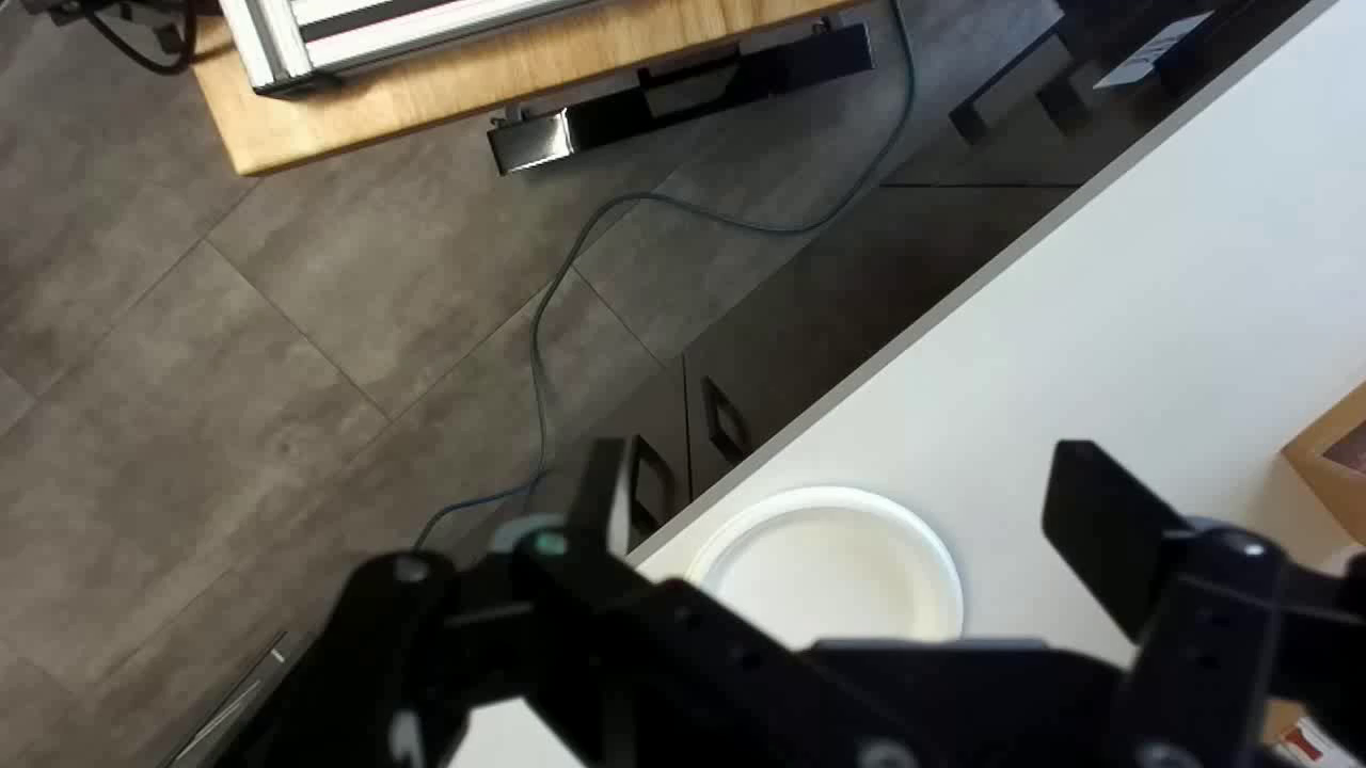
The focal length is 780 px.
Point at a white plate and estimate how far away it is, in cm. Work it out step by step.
Pixel: (823, 563)
Edge pixels: (686, 573), (950, 559)
Size in the image = sqrt((950 - 686)**2 + (573 - 559)**2) = 264 px
True size ~ 20.3 cm
Depth = focal length * true size / size in the image = 780 * 20.3 / 264 = 60.0 cm
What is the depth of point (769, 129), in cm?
136.7
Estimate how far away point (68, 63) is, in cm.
133.8
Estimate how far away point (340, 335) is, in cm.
148.7
